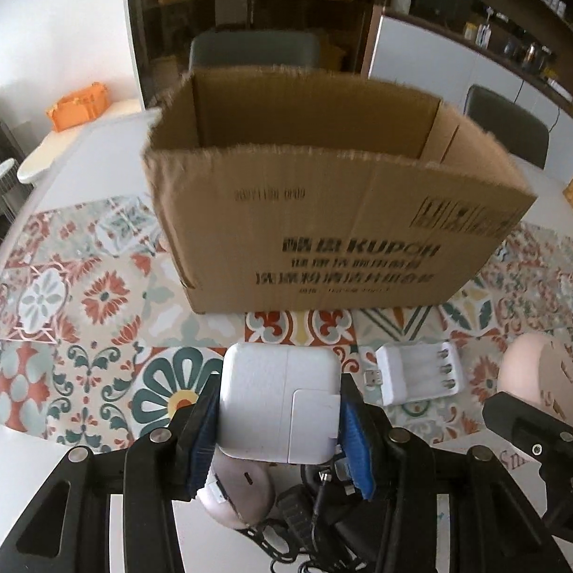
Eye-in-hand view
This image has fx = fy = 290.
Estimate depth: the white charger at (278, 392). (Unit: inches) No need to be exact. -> 4
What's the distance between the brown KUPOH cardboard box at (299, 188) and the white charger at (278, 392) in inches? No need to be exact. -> 3
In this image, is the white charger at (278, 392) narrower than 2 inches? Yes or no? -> Yes
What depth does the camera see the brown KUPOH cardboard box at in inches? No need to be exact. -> 5
